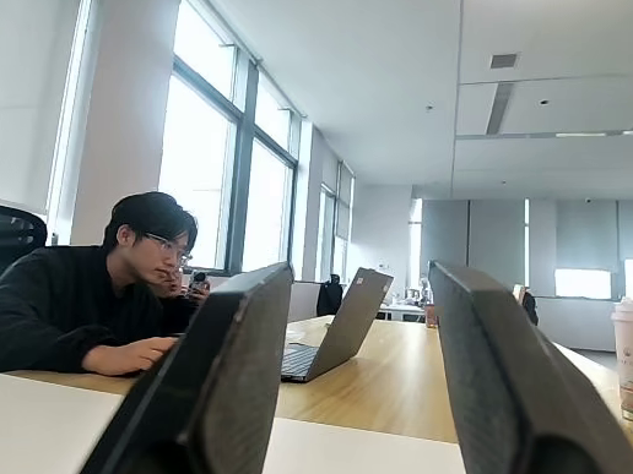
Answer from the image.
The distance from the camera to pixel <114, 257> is 95.6 cm.
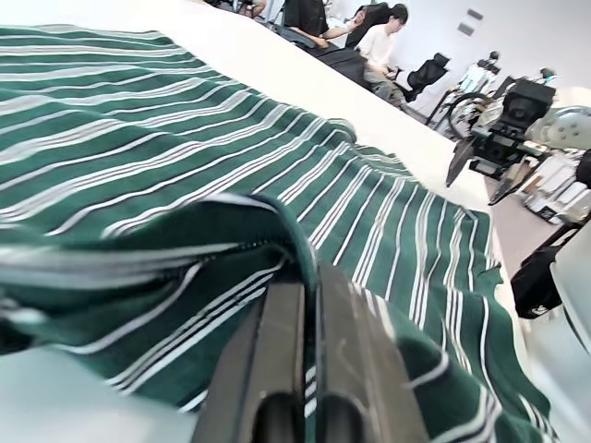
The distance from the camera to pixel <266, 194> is 19.7 cm.
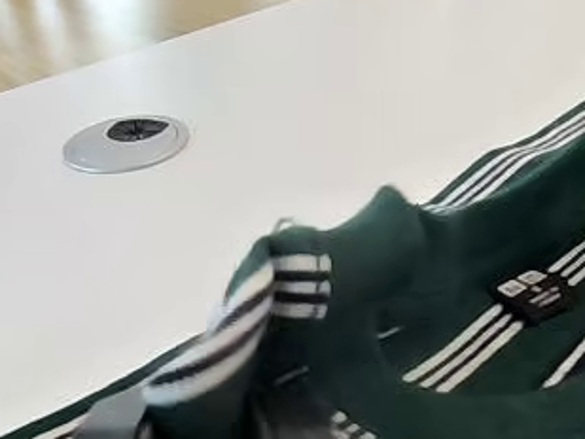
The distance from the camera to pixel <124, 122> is 30.6 cm.
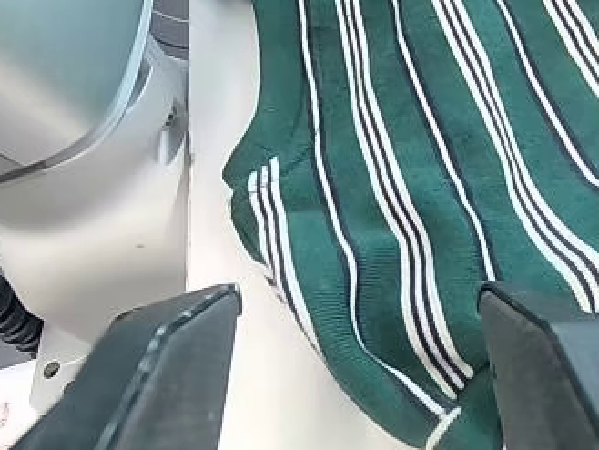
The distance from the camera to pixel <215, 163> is 19.5 cm.
